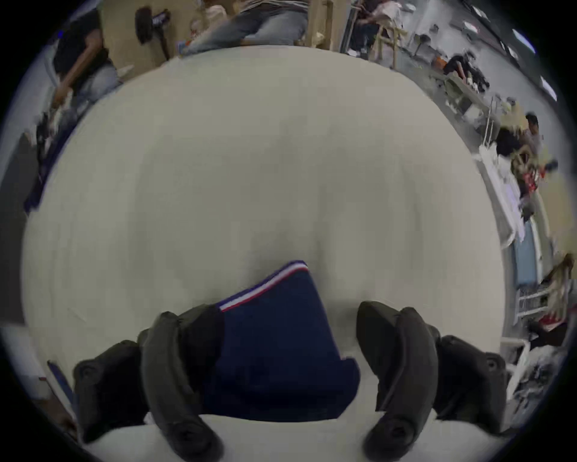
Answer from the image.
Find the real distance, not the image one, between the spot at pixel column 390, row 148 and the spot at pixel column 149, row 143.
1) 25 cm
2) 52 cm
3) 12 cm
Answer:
1
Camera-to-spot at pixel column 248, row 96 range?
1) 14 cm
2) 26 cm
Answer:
1
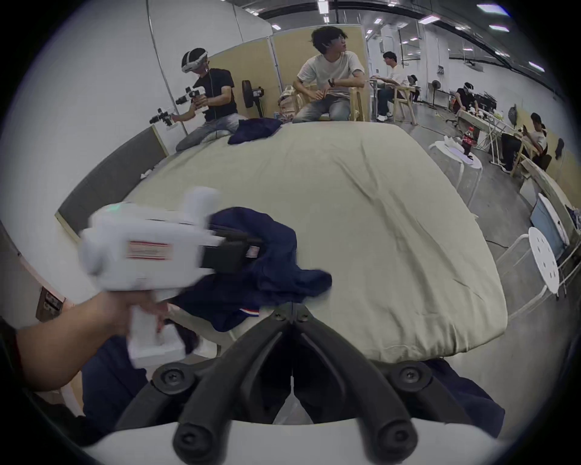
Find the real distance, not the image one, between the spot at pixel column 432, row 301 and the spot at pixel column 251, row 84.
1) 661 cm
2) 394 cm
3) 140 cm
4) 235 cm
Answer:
4
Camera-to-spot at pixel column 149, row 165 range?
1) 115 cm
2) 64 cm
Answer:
1
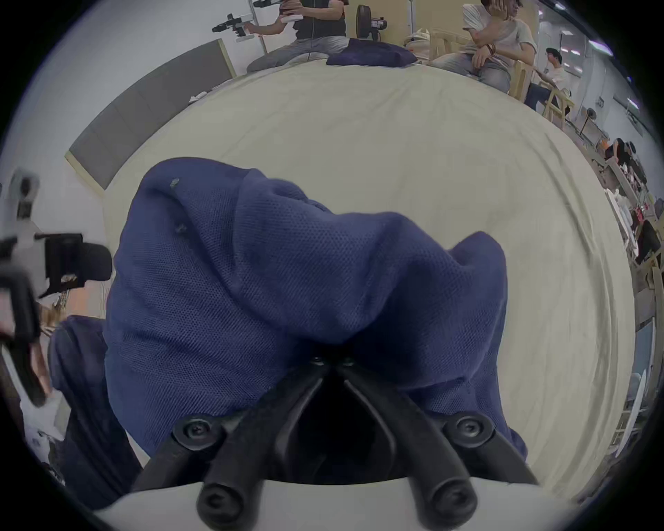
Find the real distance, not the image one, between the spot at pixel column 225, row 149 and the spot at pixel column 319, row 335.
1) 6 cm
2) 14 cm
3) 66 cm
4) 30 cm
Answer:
4
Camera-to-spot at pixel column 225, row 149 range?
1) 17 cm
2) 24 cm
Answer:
2
